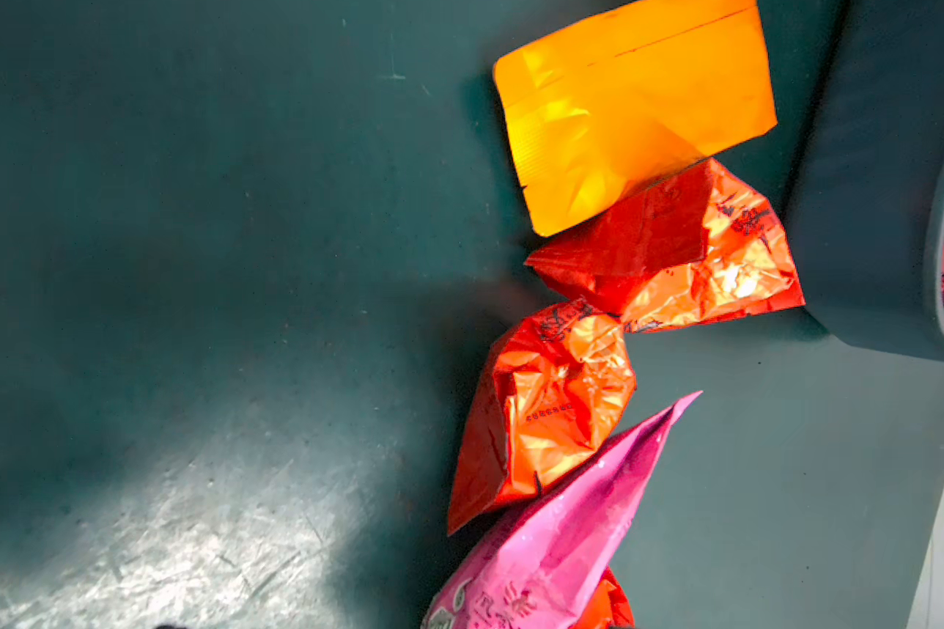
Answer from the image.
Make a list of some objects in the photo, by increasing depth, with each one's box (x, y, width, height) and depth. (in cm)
- orange foil packet: [526, 159, 279, 172], 14.4 cm
- orange foil packet: [448, 300, 188, 234], 15.4 cm

